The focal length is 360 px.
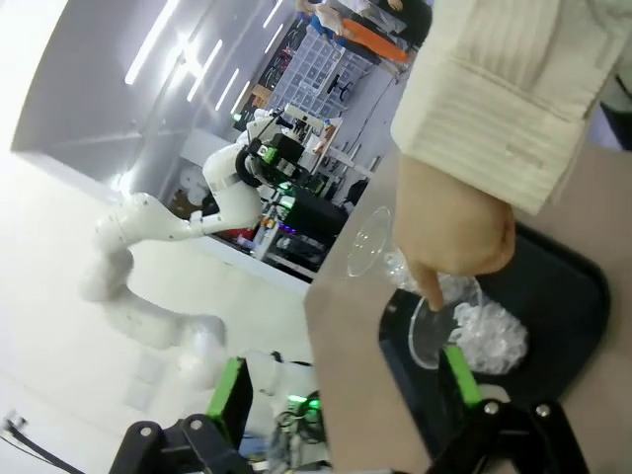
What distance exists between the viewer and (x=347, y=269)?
999 millimetres

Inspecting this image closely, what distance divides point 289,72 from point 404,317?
17.245 feet

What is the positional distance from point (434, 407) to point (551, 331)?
7.26 inches

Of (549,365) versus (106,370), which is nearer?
(549,365)

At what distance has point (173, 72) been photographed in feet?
11.445

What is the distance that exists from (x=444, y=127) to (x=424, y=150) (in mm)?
17

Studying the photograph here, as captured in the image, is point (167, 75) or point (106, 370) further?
point (167, 75)

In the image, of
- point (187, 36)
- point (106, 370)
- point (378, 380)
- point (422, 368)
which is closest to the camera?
point (422, 368)

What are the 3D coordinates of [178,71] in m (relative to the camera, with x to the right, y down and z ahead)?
(-1.483, -2.001, 3.558)

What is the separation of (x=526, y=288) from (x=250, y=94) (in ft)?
17.566

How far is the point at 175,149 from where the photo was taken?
4.374 metres

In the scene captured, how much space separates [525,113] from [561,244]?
253 mm

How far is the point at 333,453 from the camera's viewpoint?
23.08 inches

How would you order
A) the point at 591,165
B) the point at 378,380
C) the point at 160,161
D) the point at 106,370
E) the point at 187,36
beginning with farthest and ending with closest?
the point at 160,161 > the point at 187,36 > the point at 106,370 > the point at 378,380 > the point at 591,165

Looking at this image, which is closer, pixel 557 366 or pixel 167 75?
pixel 557 366

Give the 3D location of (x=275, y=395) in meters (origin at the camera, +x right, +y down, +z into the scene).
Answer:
(-0.091, 0.388, 0.896)

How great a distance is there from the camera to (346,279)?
960mm

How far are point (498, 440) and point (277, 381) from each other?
882 millimetres

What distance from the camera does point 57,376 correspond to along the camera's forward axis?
1316 millimetres

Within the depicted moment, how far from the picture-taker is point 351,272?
3.126 ft

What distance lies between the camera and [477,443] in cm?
7.6

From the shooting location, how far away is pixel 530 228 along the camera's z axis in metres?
0.383

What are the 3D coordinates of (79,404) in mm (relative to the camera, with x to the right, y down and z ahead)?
(-1098, 745, 1361)
